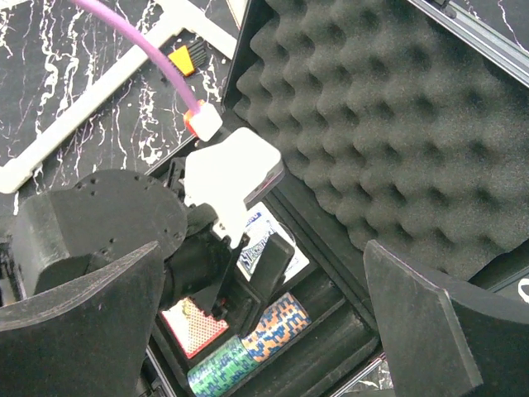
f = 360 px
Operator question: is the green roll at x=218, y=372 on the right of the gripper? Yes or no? no
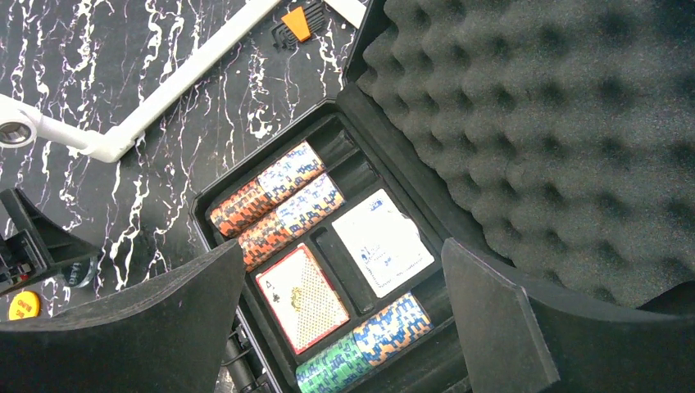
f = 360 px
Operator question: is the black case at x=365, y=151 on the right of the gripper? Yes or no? yes
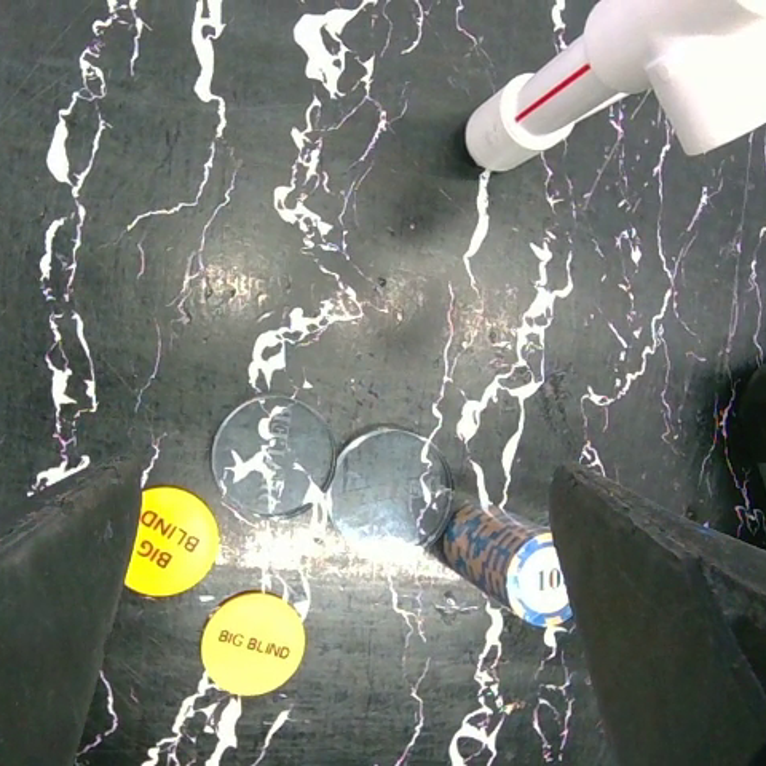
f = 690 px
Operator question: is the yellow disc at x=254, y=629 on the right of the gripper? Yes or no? no
